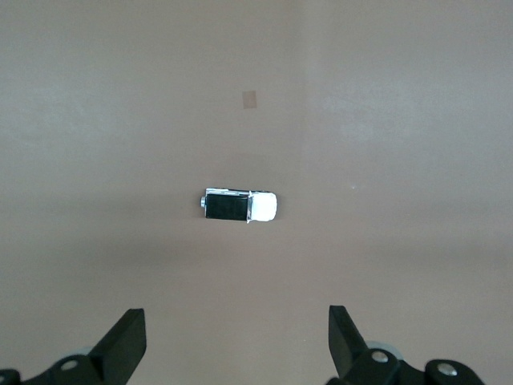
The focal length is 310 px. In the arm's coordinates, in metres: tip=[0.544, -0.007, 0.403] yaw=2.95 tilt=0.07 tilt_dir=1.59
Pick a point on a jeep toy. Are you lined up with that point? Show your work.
Jeep toy: pixel (238, 206)
Where the gripper would land: (249, 198)
Offset right in the image ~ -0.019 m
Offset up in the image ~ -0.012 m
Image right, in the arm's axes = (cos(yaw), sin(yaw)) = (cos(2.95), sin(2.95)) = (-0.982, 0.190)
Image up, in the arm's axes = (-sin(yaw), cos(yaw)) = (-0.190, -0.982)
Move = offset right * image right + offset up * image up = -0.019 * (-0.982, 0.190) + (-0.012) * (-0.190, -0.982) = (0.021, 0.008) m
Goal = tip + move = (0.544, -0.007) + (0.021, 0.008) = (0.565, 0.001) m
Distance to move = sqrt(0.021**2 + 0.008**2) = 0.022 m
Lined up (within 0.02 m)? 0.022 >= 0.02, so no
